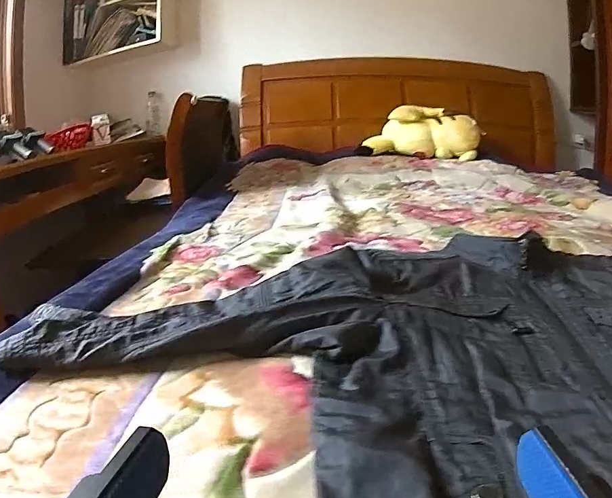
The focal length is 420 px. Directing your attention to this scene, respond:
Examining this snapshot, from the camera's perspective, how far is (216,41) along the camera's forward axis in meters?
1.788

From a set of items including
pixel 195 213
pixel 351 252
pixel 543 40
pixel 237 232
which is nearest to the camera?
pixel 351 252

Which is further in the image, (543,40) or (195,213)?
(543,40)

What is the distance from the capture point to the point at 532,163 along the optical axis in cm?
167.9

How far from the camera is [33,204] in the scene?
1.071 meters

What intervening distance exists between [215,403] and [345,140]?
1.587m

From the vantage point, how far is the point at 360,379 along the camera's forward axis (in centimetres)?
32.1

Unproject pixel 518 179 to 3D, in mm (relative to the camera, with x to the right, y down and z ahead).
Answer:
(715, -259, 1292)

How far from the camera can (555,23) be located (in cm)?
159.0

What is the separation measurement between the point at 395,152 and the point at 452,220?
2.563 feet

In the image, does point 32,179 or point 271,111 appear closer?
point 32,179

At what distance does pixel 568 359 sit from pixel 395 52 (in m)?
1.744

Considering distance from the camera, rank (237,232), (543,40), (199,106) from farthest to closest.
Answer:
(543,40)
(199,106)
(237,232)

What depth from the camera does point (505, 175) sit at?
1.340 metres

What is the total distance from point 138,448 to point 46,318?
1.311 feet

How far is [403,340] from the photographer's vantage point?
363mm

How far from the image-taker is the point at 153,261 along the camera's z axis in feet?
2.212

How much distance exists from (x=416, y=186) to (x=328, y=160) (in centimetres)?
41.7

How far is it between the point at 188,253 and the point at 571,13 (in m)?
2.063

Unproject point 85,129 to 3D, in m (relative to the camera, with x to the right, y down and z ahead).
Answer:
(-0.909, -0.520, 1.515)

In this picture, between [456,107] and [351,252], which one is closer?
[351,252]

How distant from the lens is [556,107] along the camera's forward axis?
1.712 m

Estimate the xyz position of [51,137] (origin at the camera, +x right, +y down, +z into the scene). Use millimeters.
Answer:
(-1016, -481, 1420)
